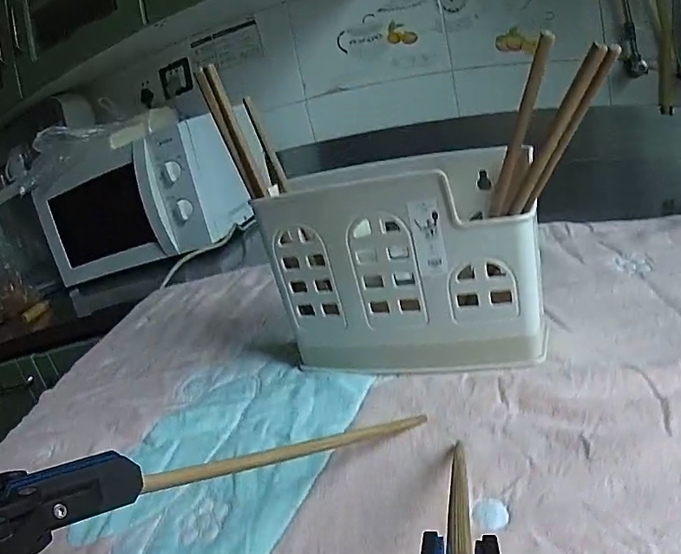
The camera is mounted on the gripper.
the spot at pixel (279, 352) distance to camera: 0.475 m.
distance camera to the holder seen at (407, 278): 0.355 m.
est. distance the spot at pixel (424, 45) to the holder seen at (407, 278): 0.906 m.
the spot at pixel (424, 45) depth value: 1.091 m.
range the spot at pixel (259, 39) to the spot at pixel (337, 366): 1.008 m.
